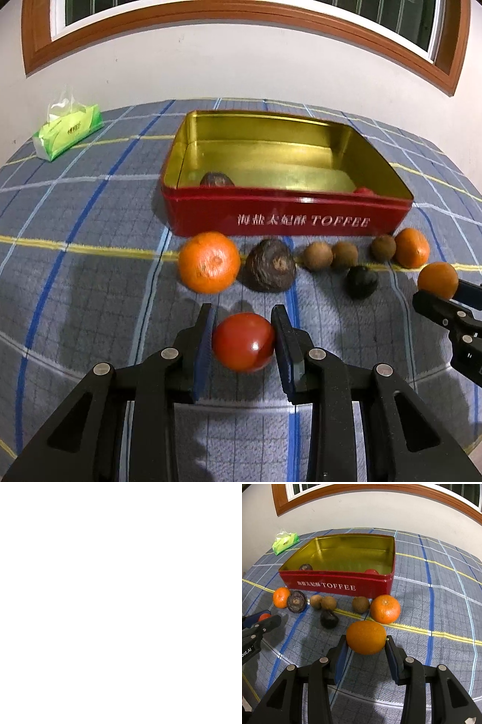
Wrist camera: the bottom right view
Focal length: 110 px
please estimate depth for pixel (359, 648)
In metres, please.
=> 0.100 metres.
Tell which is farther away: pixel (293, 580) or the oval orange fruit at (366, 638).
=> Pixel (293, 580).
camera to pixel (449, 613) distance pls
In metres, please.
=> 0.159 metres.
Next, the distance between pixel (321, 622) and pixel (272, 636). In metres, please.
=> 0.112 metres.
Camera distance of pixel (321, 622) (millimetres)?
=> 152 millimetres.
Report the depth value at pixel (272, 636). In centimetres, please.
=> 15.3 centimetres.
